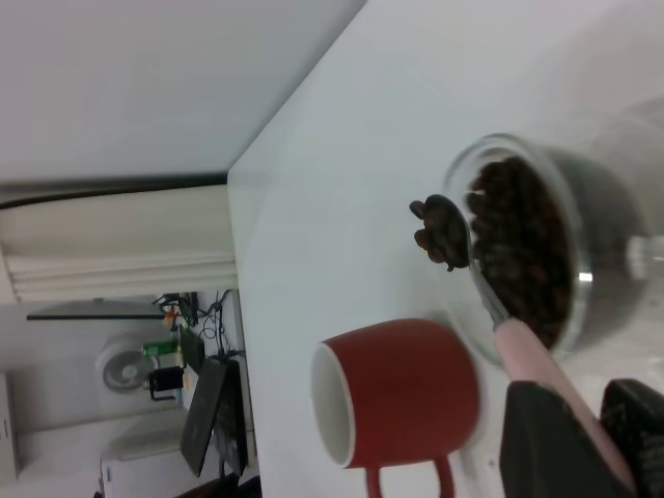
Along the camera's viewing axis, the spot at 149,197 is 100.6 centimeters out.
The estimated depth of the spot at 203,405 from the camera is 156.9 centimeters.
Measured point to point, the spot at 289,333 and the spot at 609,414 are 66.8 centimeters apart.
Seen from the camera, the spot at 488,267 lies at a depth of 26.0 centimeters.
